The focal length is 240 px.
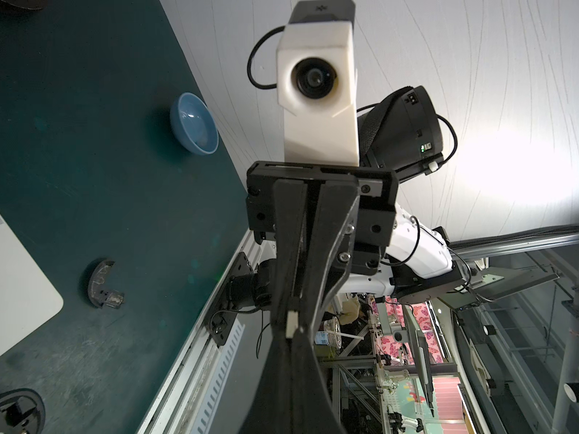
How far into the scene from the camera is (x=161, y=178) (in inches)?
16.93

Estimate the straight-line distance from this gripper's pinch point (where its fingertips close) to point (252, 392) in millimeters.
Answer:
555

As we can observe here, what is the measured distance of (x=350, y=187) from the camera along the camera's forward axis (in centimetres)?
12.7

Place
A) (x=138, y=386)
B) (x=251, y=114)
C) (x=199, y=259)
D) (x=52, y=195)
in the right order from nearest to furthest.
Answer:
(x=52, y=195)
(x=138, y=386)
(x=199, y=259)
(x=251, y=114)

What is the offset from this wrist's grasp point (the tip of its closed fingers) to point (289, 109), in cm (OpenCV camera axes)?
(-0.1, -10.4, 3.7)

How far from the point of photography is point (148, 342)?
1.128ft

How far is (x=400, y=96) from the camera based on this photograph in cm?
21.3

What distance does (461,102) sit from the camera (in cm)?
57.8

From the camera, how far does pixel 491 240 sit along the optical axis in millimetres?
756

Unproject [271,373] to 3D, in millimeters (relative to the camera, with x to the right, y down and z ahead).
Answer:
(-5, 43, 72)

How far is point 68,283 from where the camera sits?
272mm

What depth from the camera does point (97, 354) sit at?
0.930ft

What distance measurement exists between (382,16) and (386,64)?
9.0 cm

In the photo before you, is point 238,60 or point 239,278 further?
point 238,60

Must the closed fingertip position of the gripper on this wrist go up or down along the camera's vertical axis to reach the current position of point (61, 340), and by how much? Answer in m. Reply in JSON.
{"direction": "down", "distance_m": 0.072}

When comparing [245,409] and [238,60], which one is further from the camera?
[238,60]

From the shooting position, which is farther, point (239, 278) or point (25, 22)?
point (239, 278)

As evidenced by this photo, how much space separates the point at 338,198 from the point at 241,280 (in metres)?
0.443

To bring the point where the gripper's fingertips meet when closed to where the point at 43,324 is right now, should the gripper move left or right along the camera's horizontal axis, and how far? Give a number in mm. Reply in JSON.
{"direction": "left", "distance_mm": 246}

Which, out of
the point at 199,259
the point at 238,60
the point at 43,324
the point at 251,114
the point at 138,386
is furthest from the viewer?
the point at 251,114

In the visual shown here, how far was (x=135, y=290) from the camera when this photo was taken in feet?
1.122

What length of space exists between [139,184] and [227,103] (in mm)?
376

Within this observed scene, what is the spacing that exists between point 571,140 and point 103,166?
98.6 cm

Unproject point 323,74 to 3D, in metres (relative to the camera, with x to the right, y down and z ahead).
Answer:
(0.018, -0.071, 0.127)

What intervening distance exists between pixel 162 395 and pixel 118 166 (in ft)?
1.021

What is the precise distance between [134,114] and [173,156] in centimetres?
9.0

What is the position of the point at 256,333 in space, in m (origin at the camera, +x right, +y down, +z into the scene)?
(-0.081, 0.269, 0.611)
